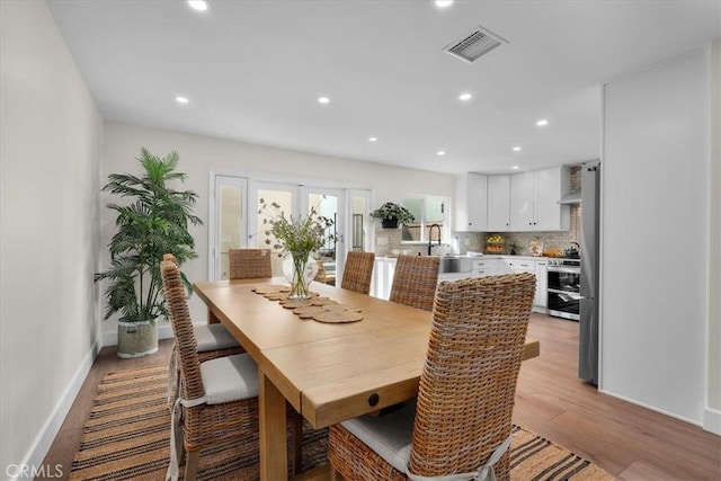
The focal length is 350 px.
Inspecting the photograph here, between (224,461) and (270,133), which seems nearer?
(224,461)

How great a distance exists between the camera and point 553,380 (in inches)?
113

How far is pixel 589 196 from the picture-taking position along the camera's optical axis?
113 inches

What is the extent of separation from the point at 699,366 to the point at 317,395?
260cm

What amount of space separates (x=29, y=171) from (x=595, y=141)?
525 centimetres

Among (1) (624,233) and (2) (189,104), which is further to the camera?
(2) (189,104)

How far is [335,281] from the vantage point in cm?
520

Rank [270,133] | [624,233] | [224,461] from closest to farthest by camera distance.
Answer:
[224,461] → [624,233] → [270,133]

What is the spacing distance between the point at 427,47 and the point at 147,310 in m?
3.38

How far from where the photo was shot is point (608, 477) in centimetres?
169

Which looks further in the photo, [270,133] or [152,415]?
[270,133]

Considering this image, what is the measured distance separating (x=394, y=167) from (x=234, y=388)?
4.91 meters

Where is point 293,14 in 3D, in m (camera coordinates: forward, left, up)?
(1.91, 0.37, 1.24)

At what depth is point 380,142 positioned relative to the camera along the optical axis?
14.4ft

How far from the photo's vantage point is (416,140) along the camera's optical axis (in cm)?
430

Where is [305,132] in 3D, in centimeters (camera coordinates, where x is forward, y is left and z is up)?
(398, 62, 123)

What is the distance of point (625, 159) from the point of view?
2514mm

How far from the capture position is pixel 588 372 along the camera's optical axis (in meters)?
2.81

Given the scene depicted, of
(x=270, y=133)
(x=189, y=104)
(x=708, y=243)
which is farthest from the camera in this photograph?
(x=270, y=133)

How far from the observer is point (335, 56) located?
2.34m

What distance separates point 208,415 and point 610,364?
275 centimetres

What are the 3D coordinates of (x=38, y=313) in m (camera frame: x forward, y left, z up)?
(1.85, 1.70, -0.39)

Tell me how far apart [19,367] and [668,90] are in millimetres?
4002
